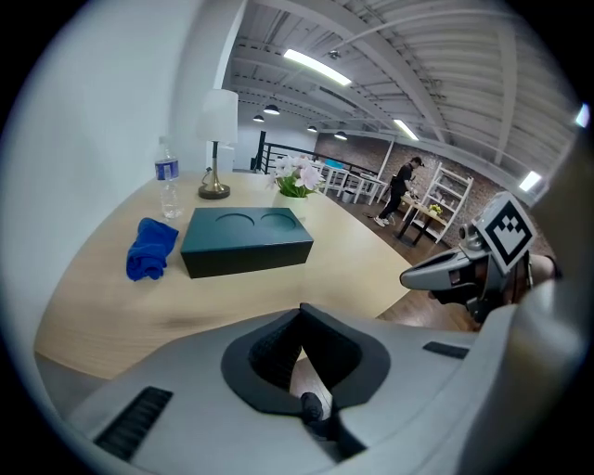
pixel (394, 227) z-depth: 2.87 m
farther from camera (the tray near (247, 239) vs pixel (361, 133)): pixel (361, 133)
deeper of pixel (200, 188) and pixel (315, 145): pixel (315, 145)
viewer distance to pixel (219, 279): 0.23 m
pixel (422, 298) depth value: 1.25 m
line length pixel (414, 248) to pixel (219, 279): 3.17 m
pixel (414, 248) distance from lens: 2.27 m
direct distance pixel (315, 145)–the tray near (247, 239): 7.08 m
